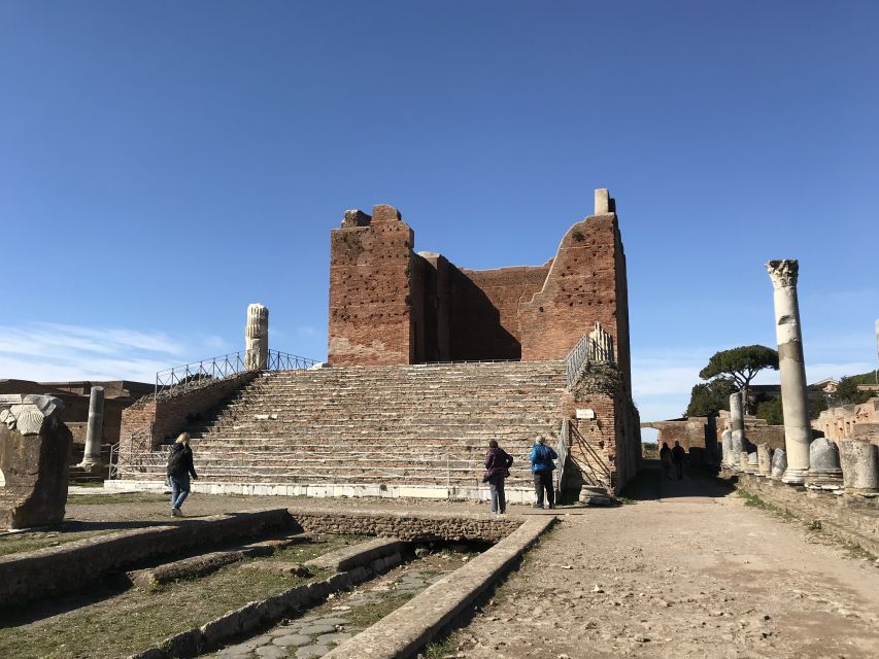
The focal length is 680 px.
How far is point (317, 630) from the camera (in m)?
5.34
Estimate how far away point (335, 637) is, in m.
5.04
